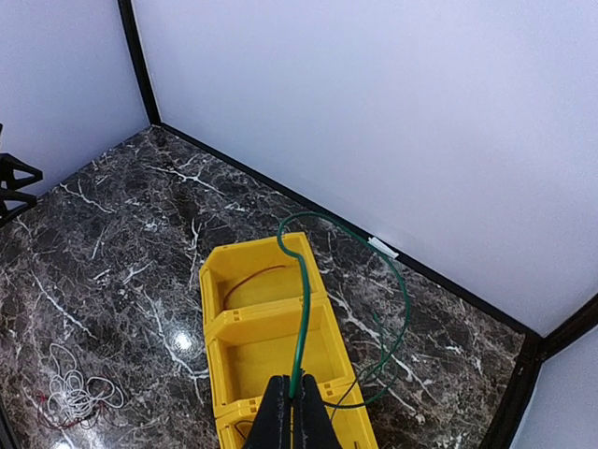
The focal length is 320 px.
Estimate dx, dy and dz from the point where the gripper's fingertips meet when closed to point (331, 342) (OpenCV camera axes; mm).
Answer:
(52, 98, 297)

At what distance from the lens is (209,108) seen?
0.73 metres

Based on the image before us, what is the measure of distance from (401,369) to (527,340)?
25.4 centimetres

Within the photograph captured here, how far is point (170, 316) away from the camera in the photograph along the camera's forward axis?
0.48 m

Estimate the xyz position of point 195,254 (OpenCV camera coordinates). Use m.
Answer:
(-0.173, 0.054, 0.567)

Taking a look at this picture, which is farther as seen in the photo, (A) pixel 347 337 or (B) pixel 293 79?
(B) pixel 293 79

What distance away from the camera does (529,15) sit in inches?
8.72

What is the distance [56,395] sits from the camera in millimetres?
373

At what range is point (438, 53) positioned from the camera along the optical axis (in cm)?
32.6

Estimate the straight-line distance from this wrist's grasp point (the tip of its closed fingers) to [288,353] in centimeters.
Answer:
36.9

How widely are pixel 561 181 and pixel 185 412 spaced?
585 millimetres

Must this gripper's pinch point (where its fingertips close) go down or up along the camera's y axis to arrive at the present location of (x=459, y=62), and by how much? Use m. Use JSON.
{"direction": "up", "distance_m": 0.248}

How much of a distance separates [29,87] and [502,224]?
1.07 meters

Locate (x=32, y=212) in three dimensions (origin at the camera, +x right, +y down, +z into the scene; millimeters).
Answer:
(-693, -34, 667)

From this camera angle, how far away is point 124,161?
0.79 metres

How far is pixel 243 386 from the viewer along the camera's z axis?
0.40 meters

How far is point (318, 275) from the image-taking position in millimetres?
441

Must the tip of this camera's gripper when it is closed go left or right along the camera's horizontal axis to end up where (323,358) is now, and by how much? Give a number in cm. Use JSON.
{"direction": "right", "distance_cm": 4.7}

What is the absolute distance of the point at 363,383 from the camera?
1.332ft

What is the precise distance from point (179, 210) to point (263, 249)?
25.8 cm

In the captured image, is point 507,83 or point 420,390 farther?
point 420,390

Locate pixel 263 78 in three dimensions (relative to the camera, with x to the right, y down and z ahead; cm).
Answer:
(-5.1, -27.4, 55.3)

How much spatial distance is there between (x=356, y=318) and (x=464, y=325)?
18.4cm

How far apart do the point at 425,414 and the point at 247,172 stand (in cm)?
62.2

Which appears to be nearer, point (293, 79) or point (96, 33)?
point (293, 79)

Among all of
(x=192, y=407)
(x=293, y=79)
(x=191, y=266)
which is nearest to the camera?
(x=192, y=407)

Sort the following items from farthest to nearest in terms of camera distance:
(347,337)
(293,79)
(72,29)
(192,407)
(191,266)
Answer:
1. (72,29)
2. (191,266)
3. (293,79)
4. (347,337)
5. (192,407)
